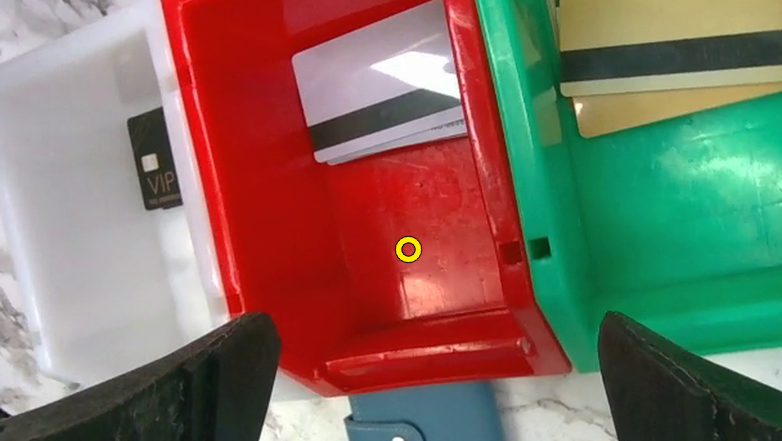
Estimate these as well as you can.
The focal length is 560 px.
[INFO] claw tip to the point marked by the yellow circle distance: 0.127m.
